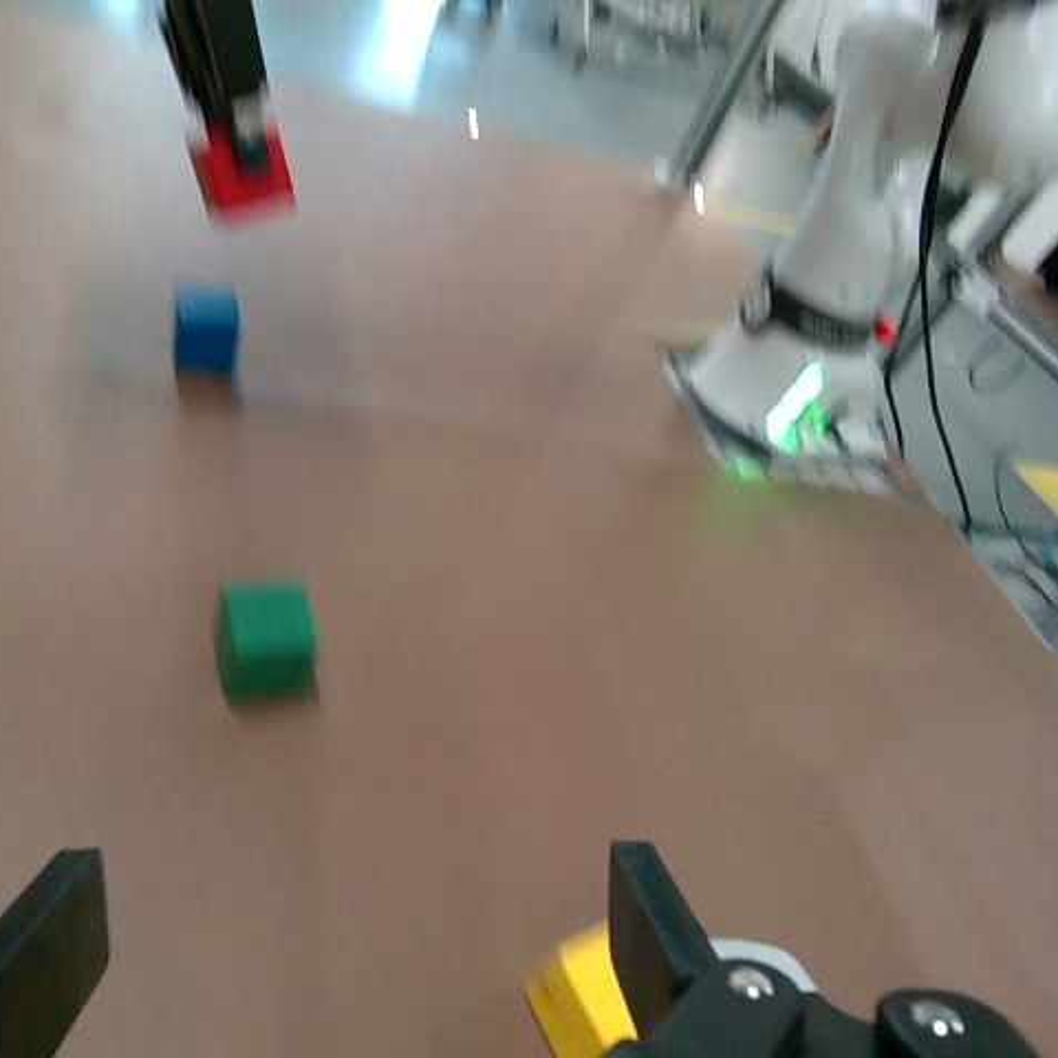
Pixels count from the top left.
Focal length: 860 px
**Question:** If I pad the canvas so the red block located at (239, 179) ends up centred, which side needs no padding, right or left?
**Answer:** right

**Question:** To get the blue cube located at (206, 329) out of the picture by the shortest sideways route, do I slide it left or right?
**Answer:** left

